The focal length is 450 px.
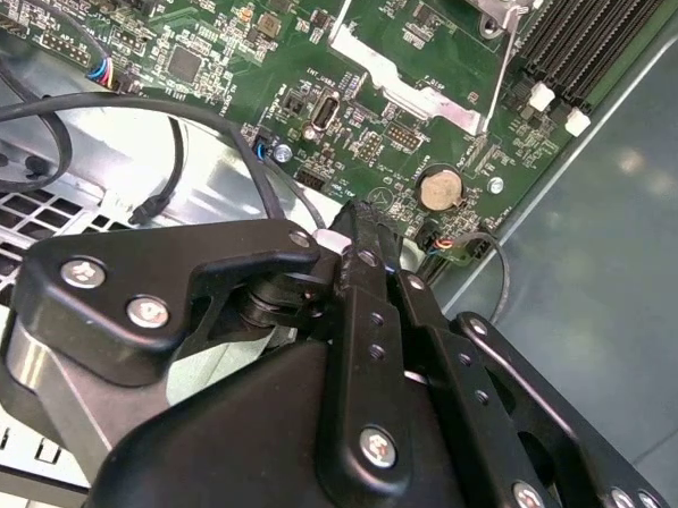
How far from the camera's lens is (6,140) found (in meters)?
0.20

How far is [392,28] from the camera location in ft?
0.59

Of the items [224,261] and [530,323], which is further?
[530,323]

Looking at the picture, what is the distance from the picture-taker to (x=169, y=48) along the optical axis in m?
0.18

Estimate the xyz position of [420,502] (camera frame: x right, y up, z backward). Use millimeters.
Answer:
(12, -36, -65)

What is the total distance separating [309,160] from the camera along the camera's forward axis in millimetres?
204

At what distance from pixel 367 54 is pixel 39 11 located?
0.417 feet

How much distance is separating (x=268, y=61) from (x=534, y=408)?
15.7 cm

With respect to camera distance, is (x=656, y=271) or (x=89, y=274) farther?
(x=656, y=271)

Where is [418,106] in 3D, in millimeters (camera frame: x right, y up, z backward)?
(34, 64, -195)

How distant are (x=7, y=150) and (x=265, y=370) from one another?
0.21 meters

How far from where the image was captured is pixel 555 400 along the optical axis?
10.3cm

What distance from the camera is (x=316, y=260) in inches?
4.61

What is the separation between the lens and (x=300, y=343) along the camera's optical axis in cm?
8.6

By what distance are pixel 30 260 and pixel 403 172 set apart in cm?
16.7

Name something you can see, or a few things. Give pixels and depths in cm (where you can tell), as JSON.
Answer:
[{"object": "cover", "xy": [402, 89], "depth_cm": 19.1}, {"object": "thin wire lever", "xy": [499, 76]}]

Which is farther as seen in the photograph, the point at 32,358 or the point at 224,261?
the point at 224,261

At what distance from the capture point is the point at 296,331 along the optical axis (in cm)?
11.5
